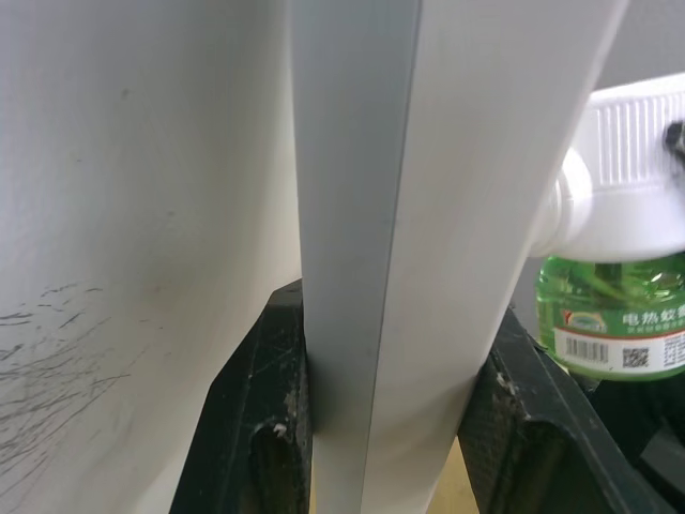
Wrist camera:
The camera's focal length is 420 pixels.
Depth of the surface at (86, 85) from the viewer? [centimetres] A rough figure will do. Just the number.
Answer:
7
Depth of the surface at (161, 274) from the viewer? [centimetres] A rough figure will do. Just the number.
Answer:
11
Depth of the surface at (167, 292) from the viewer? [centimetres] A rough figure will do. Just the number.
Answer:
12
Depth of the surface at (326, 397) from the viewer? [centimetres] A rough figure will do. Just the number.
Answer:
7
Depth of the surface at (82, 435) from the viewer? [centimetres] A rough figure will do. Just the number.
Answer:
11
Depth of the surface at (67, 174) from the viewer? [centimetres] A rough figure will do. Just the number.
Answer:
7
